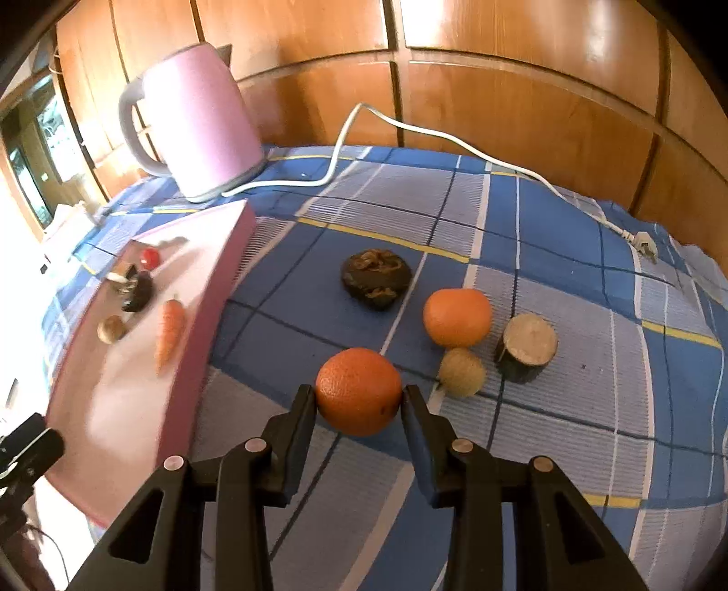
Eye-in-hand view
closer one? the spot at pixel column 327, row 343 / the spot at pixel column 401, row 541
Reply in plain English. The spot at pixel column 401, row 541, I think.
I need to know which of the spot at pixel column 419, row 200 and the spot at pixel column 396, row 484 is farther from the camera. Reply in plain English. I think the spot at pixel column 419, row 200.
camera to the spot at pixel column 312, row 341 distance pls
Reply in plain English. Looks like 0.175 meters.
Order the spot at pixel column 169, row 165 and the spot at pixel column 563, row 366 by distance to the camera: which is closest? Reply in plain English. That's the spot at pixel column 563, row 366.
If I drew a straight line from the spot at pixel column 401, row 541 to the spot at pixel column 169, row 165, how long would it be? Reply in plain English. About 0.490 meters apart.
